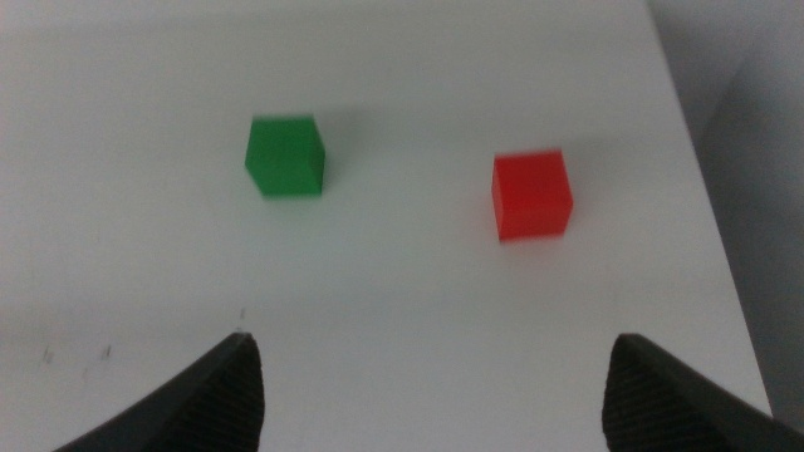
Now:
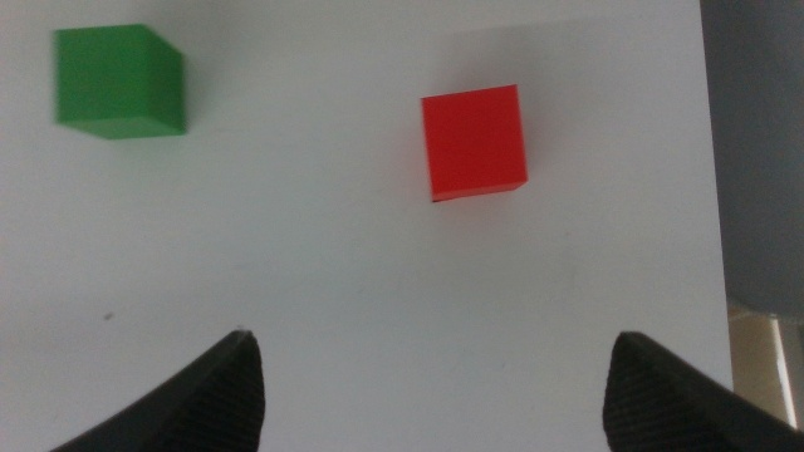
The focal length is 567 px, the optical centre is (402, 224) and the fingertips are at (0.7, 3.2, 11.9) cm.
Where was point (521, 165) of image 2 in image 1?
[568, 205]
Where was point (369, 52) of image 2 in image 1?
[456, 148]
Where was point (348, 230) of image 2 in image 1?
[433, 260]
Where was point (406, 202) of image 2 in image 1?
[478, 241]
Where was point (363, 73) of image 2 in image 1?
[451, 160]
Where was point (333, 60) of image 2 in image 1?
[430, 153]
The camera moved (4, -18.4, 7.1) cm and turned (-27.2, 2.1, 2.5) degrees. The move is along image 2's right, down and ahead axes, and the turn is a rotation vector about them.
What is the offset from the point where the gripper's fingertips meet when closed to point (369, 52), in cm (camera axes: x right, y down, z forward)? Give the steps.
Same point in image 1: (456, 148)
Lens distortion: small
With the camera's turn undone = (456, 148) rotated by (27.2, -2.1, -2.5) degrees = (433, -172)
Parallax in y = -172 - 52 = -224 px
Pixels from centre = -172 - 224 = -396 px
Depth = (focal length · move down - pixels from centre · move ahead) / parallax = (567 · (-18.4) - (-396) · 7.1) / (-224) = (-10432.8 - (-2811.6)) / (-224) = -7621.2 / (-224) = 34.0 cm
Right of the camera = (x - centre x) · depth / focal length = (369 - 402) · 34.0 / 567 = -2.0 cm
Down from the camera = (y - centre y) · depth / focal length = (52 - 224) · 34.0 / 567 = -10.3 cm
From the fingertips = (right, down, depth) - fingertips = (-2.0, -10.3, 34.0) - (0.7, 3.2, 11.9) = (-2.7, -13.5, 22.1) cm
Between the fingers? no
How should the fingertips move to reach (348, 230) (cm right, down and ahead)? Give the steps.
Same point in image 1: (433, 260)
Lens distortion: small
With the camera's turn undone = (433, 260) rotated by (27.2, -2.1, -2.5) degrees = (409, -24)
Parallax in y = -24 - 230 = -254 px
Pixels from centre = -24 - 224 = -248 px
Depth = (focal length · move down - pixels from centre · move ahead) / parallax = (567 · (-18.4) - (-248) · 7.1) / (-254) = (-10432.8 - (-1760.8)) / (-254) = -8672 / (-254) = 34.1 cm
Right of the camera = (x - centre x) · depth / focal length = (348 - 402) · 34.1 / 567 = -3.2 cm
Down from the camera = (y - centre y) · depth / focal length = (230 - 224) · 34.1 / 567 = 0.4 cm
From the fingertips = (right, down, depth) - fingertips = (-3.2, 0.4, 34.1) - (0.7, 3.2, 11.9) = (-3.9, -2.8, 22.2) cm
Between the fingers? no
